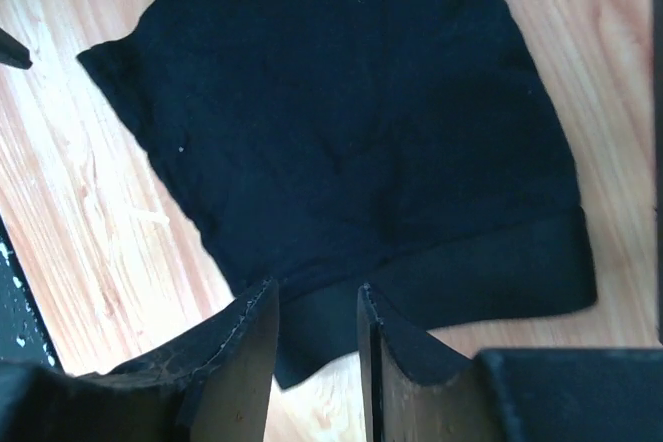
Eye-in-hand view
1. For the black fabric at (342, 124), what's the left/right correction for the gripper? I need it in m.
0.010 m to the right.
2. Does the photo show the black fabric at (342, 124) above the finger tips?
Yes.
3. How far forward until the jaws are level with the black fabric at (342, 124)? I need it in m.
0.085 m.
